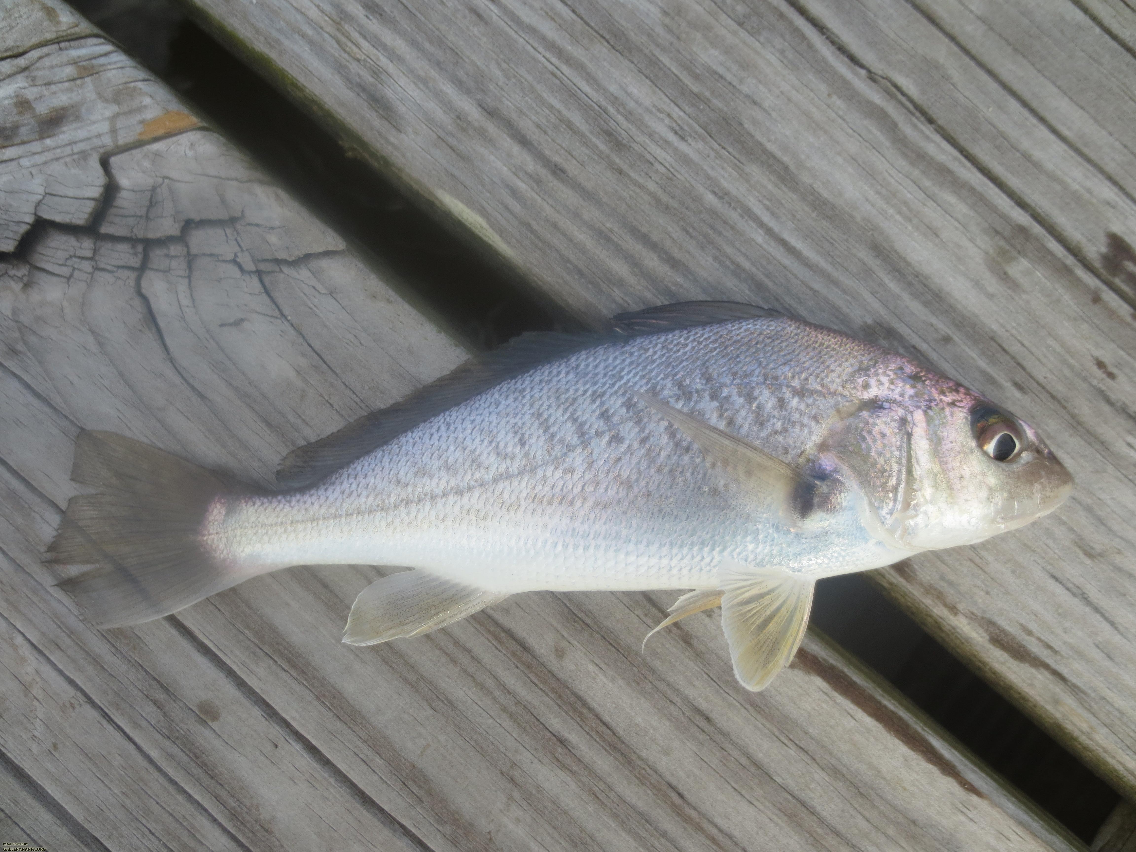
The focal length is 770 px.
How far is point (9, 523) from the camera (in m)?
0.206
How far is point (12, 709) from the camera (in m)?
0.208
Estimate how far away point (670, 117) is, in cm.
20.0
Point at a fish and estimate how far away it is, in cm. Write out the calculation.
Position in the image: (587, 484)
Edges: (55, 540), (1041, 444)
Span in the image = sqrt((1041 - 55)^2 + (540 - 444)^2) = 991 px
Real span ≈ 22.0 cm
Depth = focal length * real span / span in the image = 770 * 22.0 / 991 = 17.1 cm
